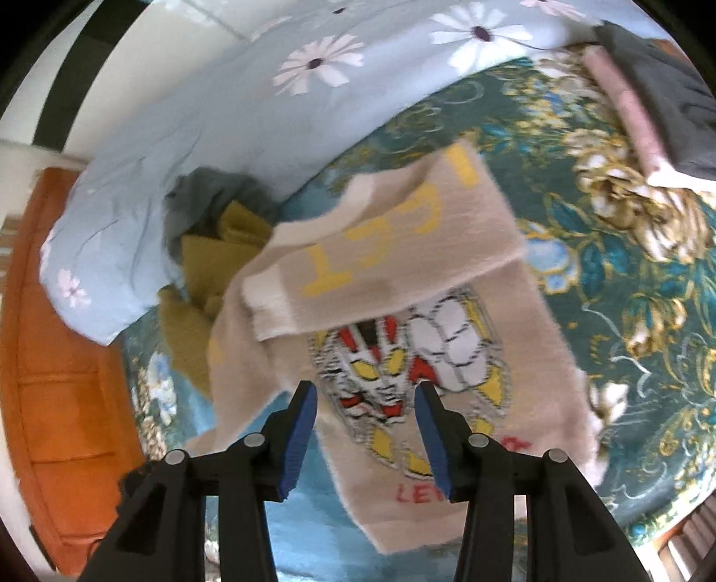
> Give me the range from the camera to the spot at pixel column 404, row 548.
232 millimeters.
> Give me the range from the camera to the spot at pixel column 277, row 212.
417 millimeters.
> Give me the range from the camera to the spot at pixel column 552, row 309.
230 millimeters.
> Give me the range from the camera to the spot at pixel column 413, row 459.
257 millimeters.
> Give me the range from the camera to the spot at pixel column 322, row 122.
363 millimeters.
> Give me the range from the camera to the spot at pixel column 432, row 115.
322 millimeters.
